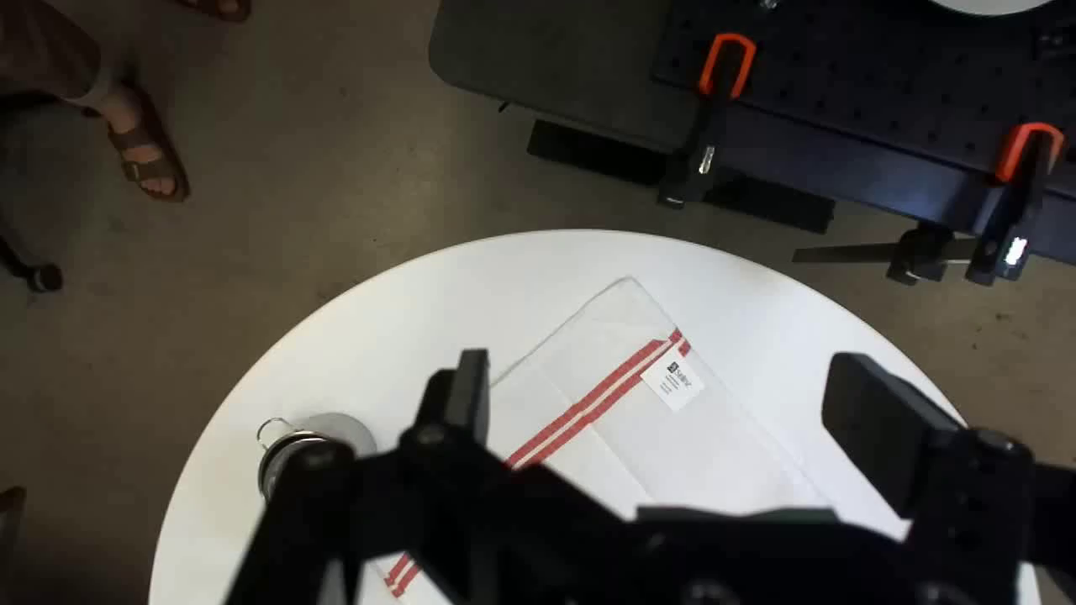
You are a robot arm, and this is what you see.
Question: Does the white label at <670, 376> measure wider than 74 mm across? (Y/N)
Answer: N.

